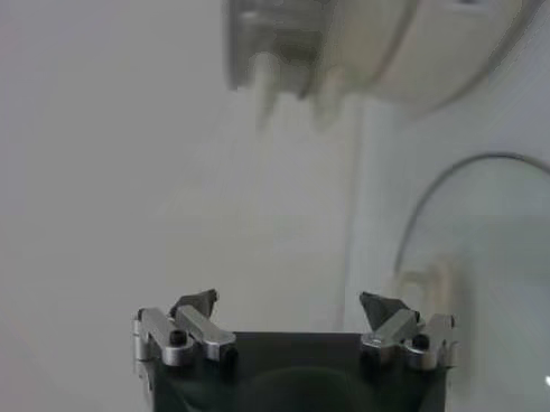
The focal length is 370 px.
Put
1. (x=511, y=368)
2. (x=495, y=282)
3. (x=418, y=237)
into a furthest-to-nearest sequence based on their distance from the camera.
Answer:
(x=418, y=237) > (x=495, y=282) > (x=511, y=368)

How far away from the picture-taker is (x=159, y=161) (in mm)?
633

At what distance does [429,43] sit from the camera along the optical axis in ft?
0.934

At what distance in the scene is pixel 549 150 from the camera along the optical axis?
0.246m

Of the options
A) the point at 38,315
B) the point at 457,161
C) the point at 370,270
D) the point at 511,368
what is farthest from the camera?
the point at 38,315

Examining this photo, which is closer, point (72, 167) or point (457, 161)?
point (457, 161)

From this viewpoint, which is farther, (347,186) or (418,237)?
(347,186)

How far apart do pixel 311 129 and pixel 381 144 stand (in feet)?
0.501

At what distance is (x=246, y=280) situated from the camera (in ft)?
2.089

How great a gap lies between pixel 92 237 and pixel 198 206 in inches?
7.41

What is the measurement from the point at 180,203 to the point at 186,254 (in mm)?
89

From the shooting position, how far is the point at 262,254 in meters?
0.639

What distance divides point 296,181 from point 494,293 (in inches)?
15.67

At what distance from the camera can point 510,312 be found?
0.270 meters

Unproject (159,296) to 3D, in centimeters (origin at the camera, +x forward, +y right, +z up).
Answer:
(62.8, -19.8, -15.4)

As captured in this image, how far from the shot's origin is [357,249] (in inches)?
23.71

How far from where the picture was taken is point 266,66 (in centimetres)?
29.7

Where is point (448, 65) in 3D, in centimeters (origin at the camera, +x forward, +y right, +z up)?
(30.1, 14.3, 11.5)

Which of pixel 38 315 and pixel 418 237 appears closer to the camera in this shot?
pixel 418 237

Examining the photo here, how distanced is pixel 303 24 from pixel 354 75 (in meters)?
0.066

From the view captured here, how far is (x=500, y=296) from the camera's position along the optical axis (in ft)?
0.920

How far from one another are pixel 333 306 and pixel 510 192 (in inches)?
16.45

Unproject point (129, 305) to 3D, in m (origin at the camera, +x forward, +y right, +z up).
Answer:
(0.626, -0.249, -0.169)
